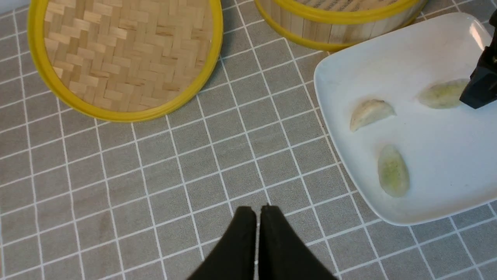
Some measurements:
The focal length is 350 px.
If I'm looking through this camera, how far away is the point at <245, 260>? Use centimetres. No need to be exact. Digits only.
8
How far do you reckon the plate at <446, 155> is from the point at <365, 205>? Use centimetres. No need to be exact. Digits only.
11
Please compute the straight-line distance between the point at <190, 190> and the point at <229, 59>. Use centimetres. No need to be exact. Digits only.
19
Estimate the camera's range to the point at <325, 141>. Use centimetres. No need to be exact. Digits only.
44
